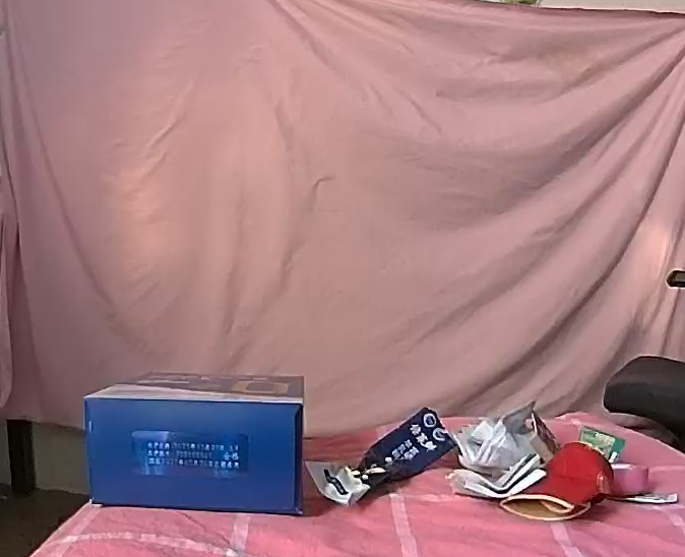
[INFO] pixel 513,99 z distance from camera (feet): 4.7
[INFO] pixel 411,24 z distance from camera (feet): 4.7
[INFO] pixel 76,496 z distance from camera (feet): 4.8
